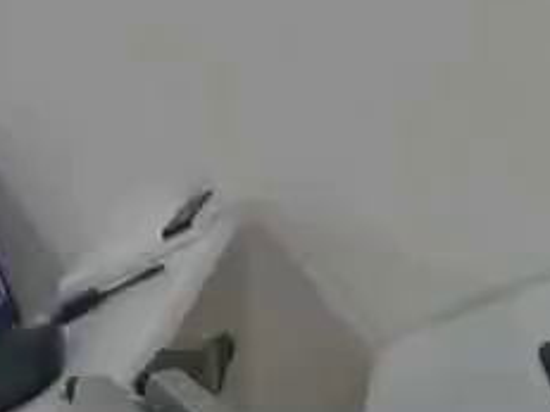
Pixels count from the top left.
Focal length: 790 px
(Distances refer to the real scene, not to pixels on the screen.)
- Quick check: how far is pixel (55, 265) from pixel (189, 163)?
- 21.1 cm.
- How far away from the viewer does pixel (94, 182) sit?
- 85.9 cm.
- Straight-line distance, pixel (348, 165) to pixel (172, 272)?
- 20.2 cm.
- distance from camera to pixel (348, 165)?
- 77.8 cm.
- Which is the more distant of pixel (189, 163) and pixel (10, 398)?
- Pixel (189, 163).
